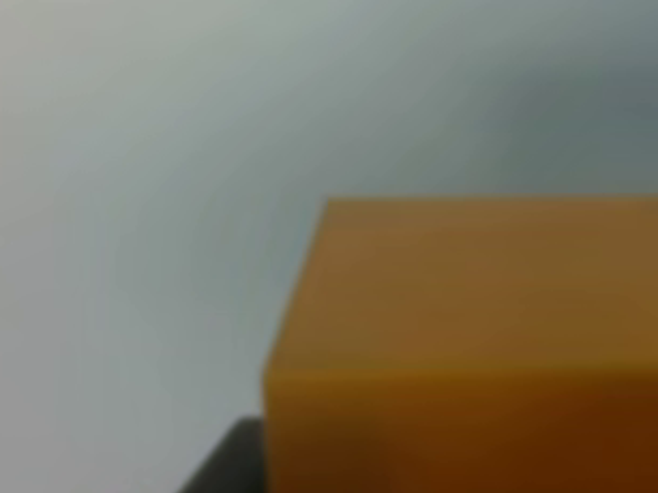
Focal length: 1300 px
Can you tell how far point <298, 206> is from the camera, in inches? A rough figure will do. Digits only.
8
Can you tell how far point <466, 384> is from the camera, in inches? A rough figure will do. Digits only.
4
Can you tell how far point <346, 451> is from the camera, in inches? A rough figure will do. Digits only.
4
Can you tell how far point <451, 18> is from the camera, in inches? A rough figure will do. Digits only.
7
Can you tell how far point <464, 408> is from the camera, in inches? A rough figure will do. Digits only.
4
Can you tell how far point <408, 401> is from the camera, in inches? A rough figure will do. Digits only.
4
